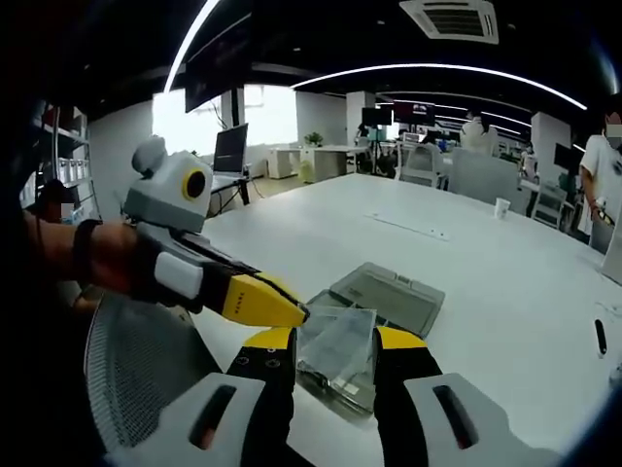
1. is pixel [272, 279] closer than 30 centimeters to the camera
yes
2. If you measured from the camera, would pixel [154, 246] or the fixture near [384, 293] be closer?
pixel [154, 246]
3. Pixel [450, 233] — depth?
54.9 centimeters
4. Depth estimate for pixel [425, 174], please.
201.3 centimeters
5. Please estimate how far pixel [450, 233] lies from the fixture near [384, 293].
37.7 centimeters
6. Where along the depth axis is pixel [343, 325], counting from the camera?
12.4 centimeters
